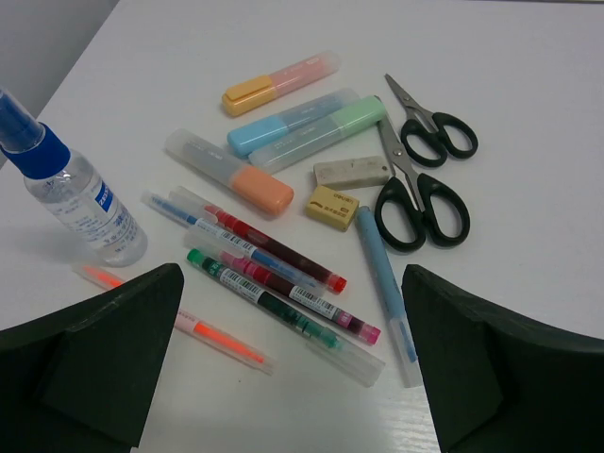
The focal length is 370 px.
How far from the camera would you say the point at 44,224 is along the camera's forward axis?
264mm

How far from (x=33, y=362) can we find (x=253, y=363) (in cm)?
14.9

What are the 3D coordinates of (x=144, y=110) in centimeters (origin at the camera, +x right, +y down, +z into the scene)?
(-14.3, -10.8, 32.8)

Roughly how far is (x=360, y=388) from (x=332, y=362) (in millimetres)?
20

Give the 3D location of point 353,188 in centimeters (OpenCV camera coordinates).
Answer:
(3.6, -3.2, 27.3)

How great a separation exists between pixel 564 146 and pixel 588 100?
6.7 centimetres

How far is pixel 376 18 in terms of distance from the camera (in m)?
0.399

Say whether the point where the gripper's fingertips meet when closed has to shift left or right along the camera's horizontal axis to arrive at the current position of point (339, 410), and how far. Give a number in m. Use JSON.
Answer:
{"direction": "right", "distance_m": 0.024}

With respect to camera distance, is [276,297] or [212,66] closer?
[276,297]

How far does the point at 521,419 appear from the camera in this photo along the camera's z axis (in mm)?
71

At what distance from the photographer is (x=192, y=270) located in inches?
9.50

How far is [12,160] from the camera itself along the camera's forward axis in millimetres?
163

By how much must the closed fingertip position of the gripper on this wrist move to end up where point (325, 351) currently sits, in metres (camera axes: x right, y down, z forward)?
(0.018, 0.052, 0.062)

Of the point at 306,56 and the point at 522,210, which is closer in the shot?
the point at 522,210

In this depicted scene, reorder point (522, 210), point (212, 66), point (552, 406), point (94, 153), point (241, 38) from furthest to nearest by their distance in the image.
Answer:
point (241, 38)
point (212, 66)
point (94, 153)
point (522, 210)
point (552, 406)

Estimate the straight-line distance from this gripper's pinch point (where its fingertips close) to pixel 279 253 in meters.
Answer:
0.092

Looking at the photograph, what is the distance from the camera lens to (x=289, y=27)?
1.292 feet

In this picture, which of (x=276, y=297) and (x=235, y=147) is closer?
(x=276, y=297)

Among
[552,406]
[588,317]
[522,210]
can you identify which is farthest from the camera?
[522,210]

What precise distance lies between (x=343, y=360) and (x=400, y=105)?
0.737 ft

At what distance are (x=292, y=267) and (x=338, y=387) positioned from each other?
76 mm

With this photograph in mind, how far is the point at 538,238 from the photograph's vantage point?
0.246m

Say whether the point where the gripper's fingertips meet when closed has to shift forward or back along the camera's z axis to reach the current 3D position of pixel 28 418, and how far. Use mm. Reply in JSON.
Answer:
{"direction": "back", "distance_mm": 80}

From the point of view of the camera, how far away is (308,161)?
28.8 centimetres

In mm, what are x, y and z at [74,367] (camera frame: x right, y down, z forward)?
(-52, 31, 82)

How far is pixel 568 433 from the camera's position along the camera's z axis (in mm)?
62
